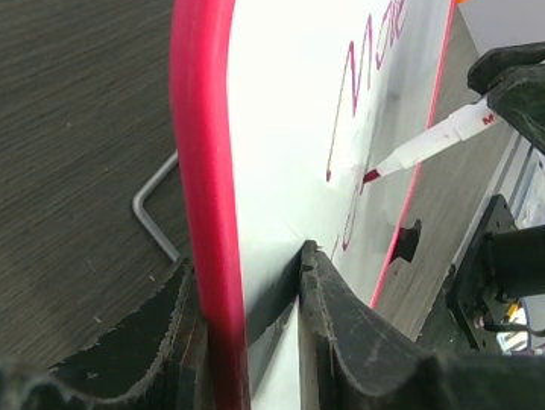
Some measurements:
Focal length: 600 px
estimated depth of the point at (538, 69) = 0.177 m
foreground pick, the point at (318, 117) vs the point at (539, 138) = the point at (318, 117)
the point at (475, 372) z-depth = 0.035 m
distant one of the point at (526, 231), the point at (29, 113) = the point at (526, 231)
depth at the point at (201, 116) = 0.079 m
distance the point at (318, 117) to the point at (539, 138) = 0.094 m
